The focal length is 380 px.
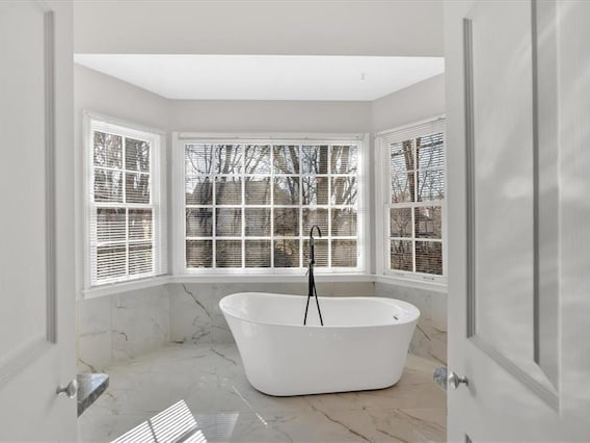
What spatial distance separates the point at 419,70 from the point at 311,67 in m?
0.91

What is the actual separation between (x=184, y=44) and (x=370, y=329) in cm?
248

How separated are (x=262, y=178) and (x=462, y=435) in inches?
131

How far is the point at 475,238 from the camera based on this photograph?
81 centimetres

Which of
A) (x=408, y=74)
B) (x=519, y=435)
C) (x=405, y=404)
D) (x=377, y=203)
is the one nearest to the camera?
(x=519, y=435)

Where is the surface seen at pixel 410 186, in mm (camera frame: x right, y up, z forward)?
(1102, 332, 3686)

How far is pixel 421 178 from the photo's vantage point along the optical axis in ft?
11.8

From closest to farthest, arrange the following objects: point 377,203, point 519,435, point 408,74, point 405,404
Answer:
point 519,435
point 405,404
point 408,74
point 377,203

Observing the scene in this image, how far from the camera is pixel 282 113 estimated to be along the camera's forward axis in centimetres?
399

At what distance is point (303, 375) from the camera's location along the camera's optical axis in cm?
273

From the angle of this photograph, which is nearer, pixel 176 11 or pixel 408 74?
pixel 176 11

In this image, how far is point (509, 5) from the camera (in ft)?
2.14

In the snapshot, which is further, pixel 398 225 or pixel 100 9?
pixel 398 225

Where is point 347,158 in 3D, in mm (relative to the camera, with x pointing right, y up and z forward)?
(550, 661, 4046)

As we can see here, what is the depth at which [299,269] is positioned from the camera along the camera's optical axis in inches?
158

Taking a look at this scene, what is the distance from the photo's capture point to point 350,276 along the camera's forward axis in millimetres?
3959

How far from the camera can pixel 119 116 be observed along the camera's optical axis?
134 inches

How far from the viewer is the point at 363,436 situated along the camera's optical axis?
2.28m

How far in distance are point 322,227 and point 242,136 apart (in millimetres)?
1255

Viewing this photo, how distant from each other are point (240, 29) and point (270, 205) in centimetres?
172

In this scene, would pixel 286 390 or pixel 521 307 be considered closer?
pixel 521 307

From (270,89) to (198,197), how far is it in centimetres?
130

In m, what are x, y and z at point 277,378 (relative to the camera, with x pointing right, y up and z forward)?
(-0.12, -1.12, 2.73)
